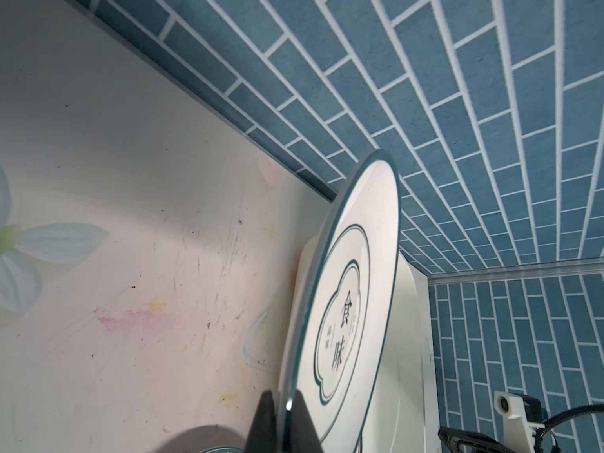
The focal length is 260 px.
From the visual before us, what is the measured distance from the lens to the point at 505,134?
0.41 metres

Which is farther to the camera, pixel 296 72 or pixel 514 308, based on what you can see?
pixel 514 308

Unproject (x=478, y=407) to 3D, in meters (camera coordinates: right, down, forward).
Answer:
(0.546, 0.527, 0.828)

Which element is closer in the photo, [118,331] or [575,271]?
[118,331]

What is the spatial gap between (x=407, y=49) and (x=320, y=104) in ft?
0.38

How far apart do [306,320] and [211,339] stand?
25.2 centimetres

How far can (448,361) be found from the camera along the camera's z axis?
3.014ft

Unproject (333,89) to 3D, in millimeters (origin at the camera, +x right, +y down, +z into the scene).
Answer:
(37, -163, 359)

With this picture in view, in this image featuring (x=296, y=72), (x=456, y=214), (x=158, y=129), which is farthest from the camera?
(x=456, y=214)

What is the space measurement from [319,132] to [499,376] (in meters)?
0.90

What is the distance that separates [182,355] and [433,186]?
50.5 cm

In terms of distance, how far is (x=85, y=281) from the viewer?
0.21 m

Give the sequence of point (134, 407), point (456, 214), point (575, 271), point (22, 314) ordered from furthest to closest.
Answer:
point (575, 271) > point (456, 214) > point (134, 407) > point (22, 314)

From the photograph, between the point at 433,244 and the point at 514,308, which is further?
the point at 514,308

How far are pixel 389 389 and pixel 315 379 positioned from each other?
1.605 ft

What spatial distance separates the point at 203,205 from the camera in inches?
12.68

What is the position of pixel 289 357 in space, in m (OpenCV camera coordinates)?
(-0.004, 0.038, 0.079)

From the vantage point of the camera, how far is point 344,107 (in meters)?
0.39

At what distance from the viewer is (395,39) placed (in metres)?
0.30

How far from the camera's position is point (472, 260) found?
0.87 meters

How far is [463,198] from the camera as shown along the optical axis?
0.57 metres

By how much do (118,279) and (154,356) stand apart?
0.08 meters

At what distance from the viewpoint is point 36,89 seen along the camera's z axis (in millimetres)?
221
